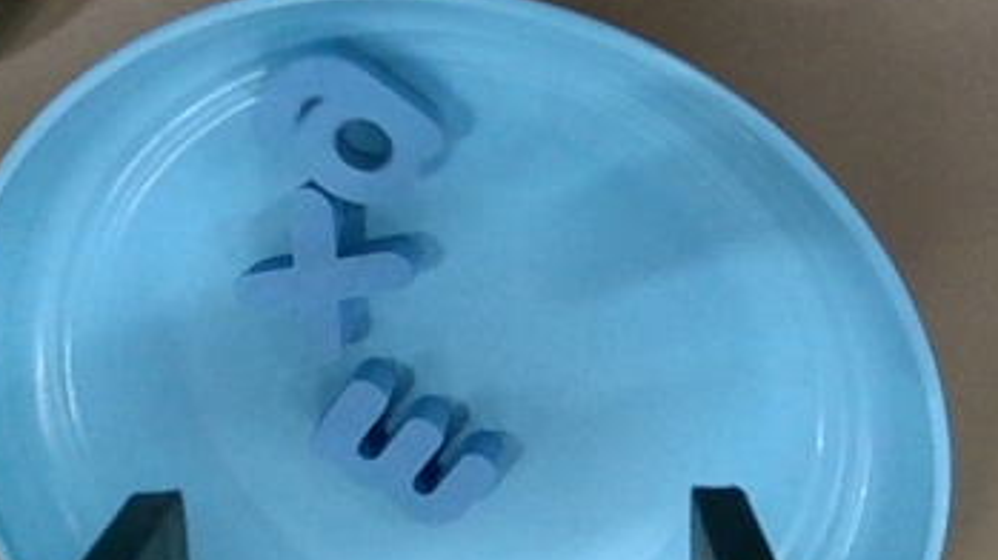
Is it true that the blue plus-shaped letter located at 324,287 is anywhere but the left half of the image?
no
Would tapping the blue plate located at 650,301 from the right move it closer to the middle of the image?
yes
Sorting the image centre and the blue plus-shaped letter by x ascending, which comes first, the object or the centre?
the object
